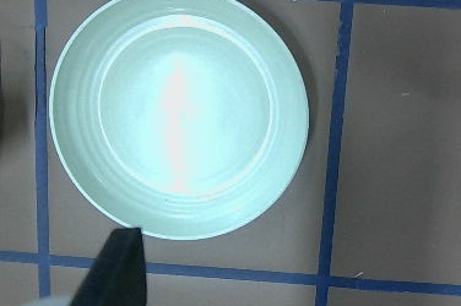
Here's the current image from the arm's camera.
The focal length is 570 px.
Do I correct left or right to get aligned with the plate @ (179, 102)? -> left
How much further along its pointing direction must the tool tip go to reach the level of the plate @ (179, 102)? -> approx. 29.3 cm
